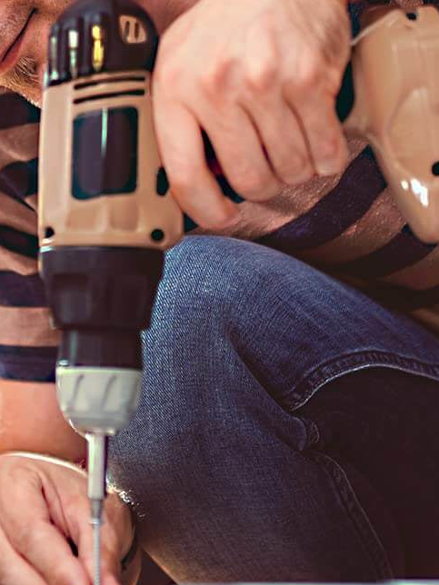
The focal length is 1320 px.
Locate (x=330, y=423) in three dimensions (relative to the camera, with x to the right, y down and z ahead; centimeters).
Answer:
(10, 11, 117)

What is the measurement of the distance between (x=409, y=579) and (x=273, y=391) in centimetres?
24

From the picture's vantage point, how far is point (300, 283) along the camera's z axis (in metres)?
1.16

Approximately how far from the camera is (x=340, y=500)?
1188 mm

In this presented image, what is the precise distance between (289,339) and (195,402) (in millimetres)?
97

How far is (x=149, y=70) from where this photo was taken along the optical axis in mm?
734

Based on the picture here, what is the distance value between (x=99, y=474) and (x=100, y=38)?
29cm

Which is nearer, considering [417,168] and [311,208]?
[417,168]

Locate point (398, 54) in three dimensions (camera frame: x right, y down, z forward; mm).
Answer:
(101, -134, 736)

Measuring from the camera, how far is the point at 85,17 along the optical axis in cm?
73

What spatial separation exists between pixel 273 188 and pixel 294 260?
1.48 ft

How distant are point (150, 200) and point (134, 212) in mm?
12

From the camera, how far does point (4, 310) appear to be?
1.22 meters

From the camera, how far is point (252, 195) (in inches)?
29.4

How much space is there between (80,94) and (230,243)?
0.49m

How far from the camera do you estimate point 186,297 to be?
116 cm

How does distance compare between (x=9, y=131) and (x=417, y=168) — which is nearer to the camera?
(x=417, y=168)

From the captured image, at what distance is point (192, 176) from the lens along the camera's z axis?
0.72 meters

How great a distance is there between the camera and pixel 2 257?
1.22 meters

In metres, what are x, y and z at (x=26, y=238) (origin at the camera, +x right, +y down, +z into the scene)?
(-0.18, -0.05, 1.22)
